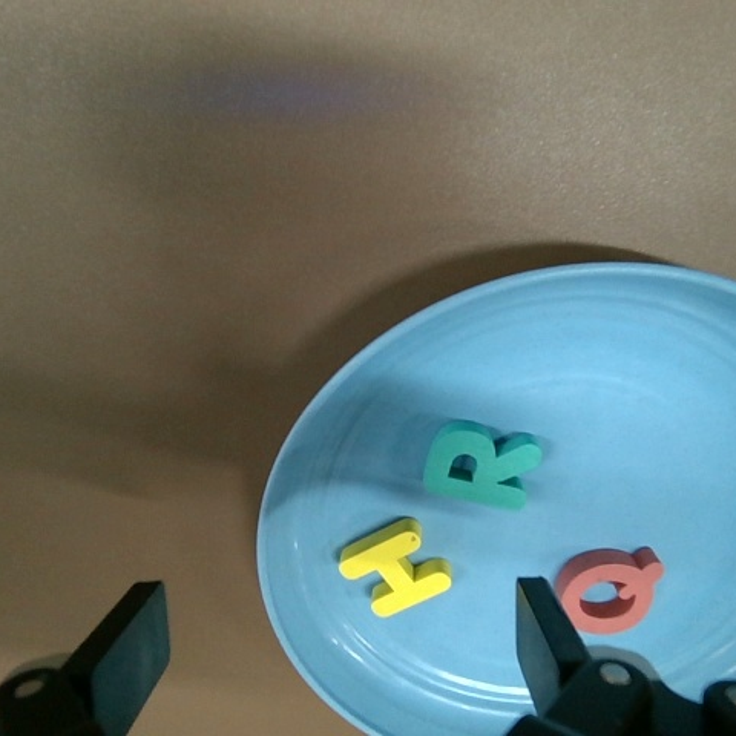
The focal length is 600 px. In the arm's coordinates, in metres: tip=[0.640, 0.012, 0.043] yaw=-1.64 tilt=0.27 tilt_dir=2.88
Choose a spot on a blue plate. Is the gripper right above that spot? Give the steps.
Blue plate: at (696, 414)
Where the gripper would land: (354, 504)
Offset right in the image ≈ 0.109 m
Offset up in the image ≈ 0.034 m
Image right, in the arm's axes = (cos(yaw), sin(yaw)) = (cos(-1.64), sin(-1.64)) = (-0.069, -0.998)
Image up, in the arm's axes = (-sin(yaw), cos(yaw)) = (0.998, -0.069)
Move = offset right · image right + offset up · image up = 0.109 · (-0.069, -0.998) + 0.034 · (0.998, -0.069) = (0.026, -0.111) m
Goal = tip + move = (0.640, 0.012) + (0.026, -0.111) = (0.666, -0.099) m
Length of the move = √(0.026² + (-0.111)²) = 0.114 m
Lined up (within 0.02 m)? 0.114 ≥ 0.02, so no
